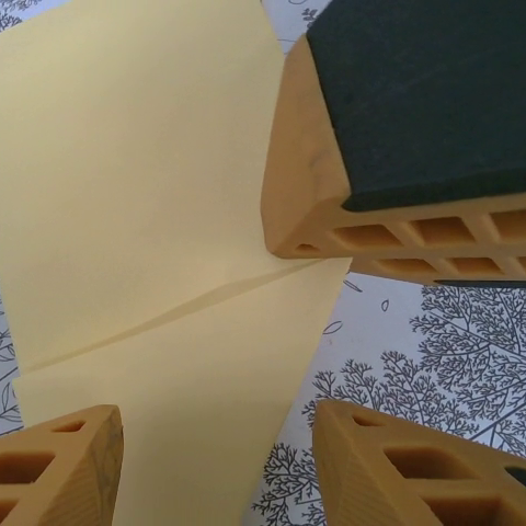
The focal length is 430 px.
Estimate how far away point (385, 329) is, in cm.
14.0
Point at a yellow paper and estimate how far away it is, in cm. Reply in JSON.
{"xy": [203, 386], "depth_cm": 12.7}
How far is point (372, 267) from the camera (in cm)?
8.7
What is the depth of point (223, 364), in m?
0.128
